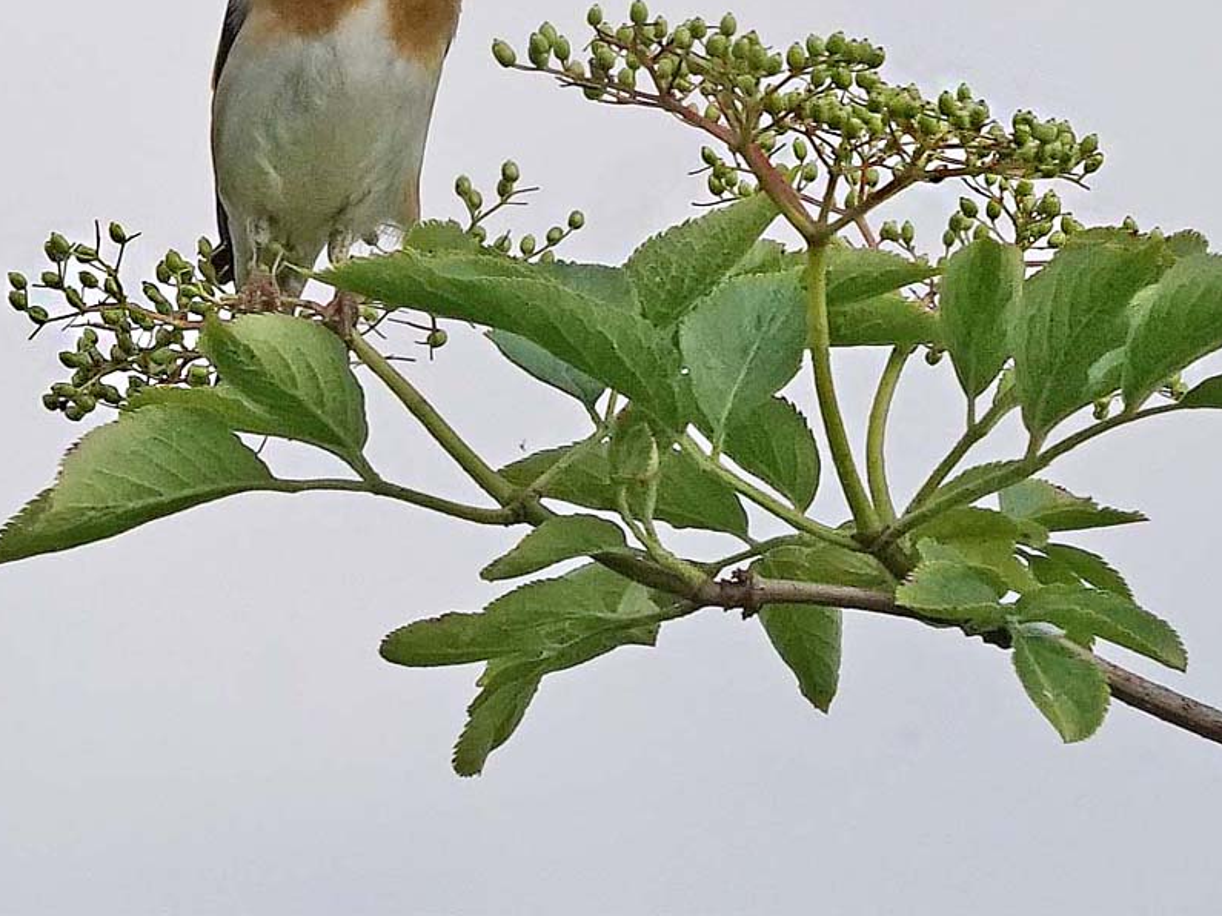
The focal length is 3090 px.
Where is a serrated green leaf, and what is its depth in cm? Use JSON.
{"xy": [531, 312], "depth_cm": 59.3}
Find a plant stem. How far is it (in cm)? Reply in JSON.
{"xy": [829, 389], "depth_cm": 61.5}
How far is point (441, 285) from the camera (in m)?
0.597
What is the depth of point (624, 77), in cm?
64.2
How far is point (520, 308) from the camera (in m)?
0.593
